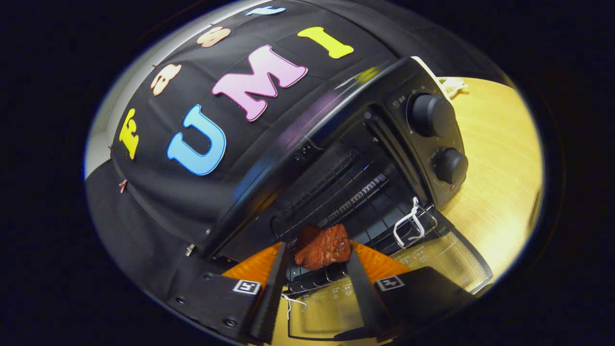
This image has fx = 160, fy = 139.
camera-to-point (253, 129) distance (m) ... 0.595
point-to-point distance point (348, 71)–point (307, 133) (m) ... 0.711
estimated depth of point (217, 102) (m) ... 0.516
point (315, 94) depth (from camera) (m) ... 0.567
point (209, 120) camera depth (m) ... 0.542
